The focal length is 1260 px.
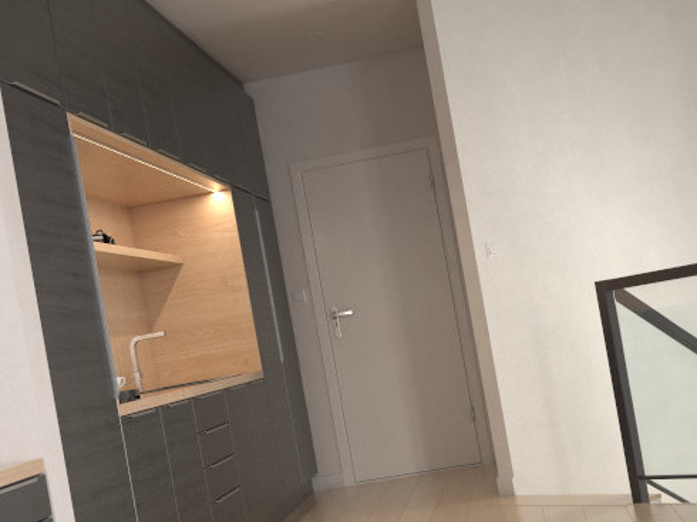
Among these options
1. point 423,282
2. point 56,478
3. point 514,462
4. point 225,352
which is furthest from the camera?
point 423,282

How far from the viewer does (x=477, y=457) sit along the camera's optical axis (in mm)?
8032

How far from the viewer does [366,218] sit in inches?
322

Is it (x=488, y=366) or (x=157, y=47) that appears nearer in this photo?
(x=157, y=47)

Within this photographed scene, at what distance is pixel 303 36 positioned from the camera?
7.34 meters

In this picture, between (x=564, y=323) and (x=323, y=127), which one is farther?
(x=323, y=127)

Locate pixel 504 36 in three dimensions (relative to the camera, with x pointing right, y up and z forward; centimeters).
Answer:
(84, 120, 687)

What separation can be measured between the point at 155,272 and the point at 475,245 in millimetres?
1834

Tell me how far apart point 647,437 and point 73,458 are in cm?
271

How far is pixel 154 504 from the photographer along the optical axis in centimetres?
460

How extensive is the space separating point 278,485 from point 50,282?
3122mm

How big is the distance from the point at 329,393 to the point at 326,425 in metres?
0.22

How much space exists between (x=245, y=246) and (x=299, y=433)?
1.32 m

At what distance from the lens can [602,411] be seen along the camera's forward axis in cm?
689

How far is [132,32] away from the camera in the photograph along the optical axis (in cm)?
558

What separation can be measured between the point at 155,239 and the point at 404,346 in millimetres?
1892

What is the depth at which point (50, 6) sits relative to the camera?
4512 mm

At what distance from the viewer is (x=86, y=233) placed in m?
4.42

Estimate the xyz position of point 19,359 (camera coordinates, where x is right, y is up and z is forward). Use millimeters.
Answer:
(-962, -287, 3674)

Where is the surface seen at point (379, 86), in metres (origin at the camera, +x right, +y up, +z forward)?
(0.20, 1.12, 8.20)

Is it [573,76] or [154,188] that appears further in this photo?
[573,76]

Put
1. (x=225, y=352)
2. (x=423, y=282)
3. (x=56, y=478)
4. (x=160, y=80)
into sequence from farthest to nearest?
(x=423, y=282), (x=225, y=352), (x=160, y=80), (x=56, y=478)

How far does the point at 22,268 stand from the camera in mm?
3763
